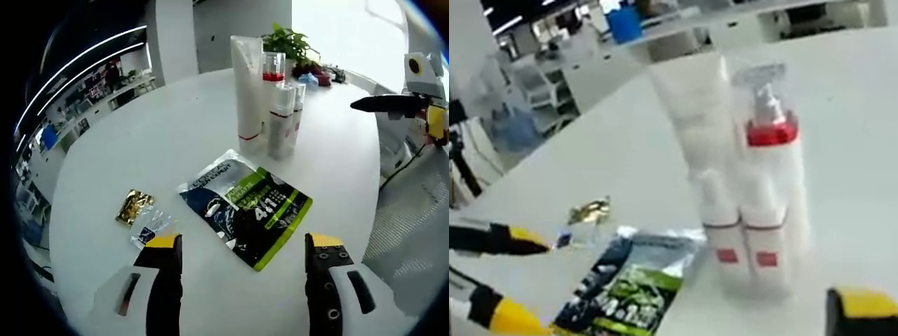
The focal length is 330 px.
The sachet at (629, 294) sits 29.7 cm from the camera.
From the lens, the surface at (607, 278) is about 32.4 cm away.
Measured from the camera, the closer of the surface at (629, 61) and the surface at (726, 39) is the surface at (726, 39).
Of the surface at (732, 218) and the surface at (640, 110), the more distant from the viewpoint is the surface at (640, 110).
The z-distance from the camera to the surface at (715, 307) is 26.1 cm.
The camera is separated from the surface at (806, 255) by 27.5 cm.
